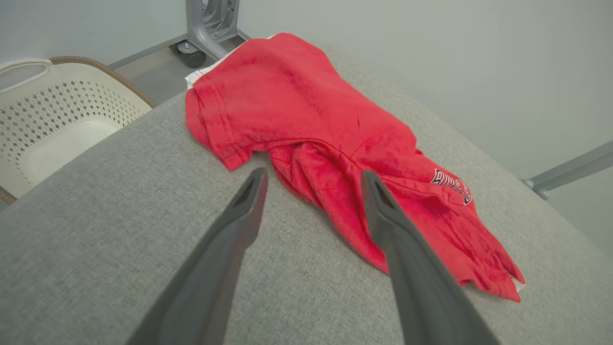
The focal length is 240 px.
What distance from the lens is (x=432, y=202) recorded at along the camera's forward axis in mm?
176

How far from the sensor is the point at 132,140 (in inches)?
6.04

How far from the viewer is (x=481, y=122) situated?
1.711 feet

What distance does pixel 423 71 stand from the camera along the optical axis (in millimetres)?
484

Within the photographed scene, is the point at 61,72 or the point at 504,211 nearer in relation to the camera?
the point at 504,211

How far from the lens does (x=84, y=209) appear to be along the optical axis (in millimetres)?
125

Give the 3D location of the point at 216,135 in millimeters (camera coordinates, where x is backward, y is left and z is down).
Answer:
(-159, 61, -21)

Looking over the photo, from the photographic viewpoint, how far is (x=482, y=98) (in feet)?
1.579

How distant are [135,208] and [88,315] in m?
0.055

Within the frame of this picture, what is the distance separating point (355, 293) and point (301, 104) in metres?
0.133

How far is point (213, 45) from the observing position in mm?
578

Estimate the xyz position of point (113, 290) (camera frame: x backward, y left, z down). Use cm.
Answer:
(-11.2, 9.6, 6.2)

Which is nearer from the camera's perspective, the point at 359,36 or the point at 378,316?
the point at 378,316

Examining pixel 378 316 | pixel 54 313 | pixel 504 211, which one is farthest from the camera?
pixel 504 211

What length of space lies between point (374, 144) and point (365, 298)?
0.103 m

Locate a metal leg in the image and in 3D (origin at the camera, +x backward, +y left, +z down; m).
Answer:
[201,29], at (-0.552, 0.250, -0.328)

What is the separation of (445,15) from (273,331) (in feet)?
1.687

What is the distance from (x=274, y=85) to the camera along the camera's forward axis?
18.0cm

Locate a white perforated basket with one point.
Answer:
(57,125)
